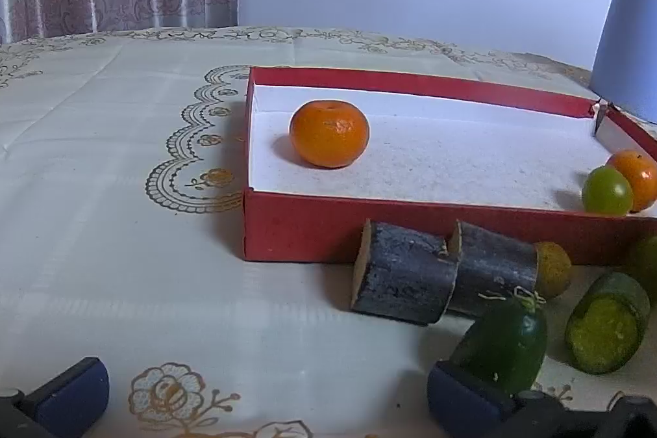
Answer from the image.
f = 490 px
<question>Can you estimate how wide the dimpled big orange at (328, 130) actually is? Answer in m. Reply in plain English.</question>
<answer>To fit around the dimpled big orange at (328, 130), the fingers should spread 0.046 m.</answer>
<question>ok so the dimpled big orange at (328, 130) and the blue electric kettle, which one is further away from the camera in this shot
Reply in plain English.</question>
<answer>Comparing the dimpled big orange at (328, 130) with the blue electric kettle, the object at greater depth is the blue electric kettle.</answer>
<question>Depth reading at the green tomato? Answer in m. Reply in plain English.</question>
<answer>Seen from the camera, the green tomato lies at a depth of 0.231 m.</answer>
